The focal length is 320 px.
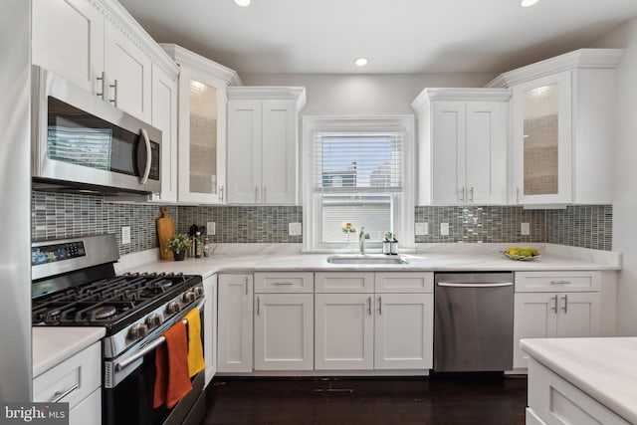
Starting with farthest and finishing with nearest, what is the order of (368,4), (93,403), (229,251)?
1. (229,251)
2. (368,4)
3. (93,403)

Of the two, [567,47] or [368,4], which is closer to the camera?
[368,4]

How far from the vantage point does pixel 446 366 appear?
2426mm

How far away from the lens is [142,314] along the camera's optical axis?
134cm

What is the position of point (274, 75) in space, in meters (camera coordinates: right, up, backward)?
(-0.43, 1.33, -3.09)

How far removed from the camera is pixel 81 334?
1.09 meters

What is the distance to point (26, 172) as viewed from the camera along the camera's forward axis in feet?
2.01

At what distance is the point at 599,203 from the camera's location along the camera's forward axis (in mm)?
2459

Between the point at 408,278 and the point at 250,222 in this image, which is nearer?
the point at 408,278

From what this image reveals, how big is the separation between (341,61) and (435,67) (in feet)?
2.95

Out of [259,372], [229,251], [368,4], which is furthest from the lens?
[229,251]

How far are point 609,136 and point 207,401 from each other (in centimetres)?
359

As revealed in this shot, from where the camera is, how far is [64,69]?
1346 millimetres

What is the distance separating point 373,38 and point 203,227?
217cm

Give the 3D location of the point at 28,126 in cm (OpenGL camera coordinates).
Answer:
(-57, 17, -62)

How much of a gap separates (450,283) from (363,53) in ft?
6.62

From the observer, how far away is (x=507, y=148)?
2.80 metres

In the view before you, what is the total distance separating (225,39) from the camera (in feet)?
8.21

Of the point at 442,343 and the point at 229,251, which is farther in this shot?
the point at 229,251

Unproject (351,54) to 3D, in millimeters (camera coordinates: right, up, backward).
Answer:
(286, 1359, -2734)

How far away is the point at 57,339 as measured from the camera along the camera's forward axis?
1041mm

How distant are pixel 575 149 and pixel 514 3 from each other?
1.19m

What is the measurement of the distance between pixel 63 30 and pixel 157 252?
5.83 feet
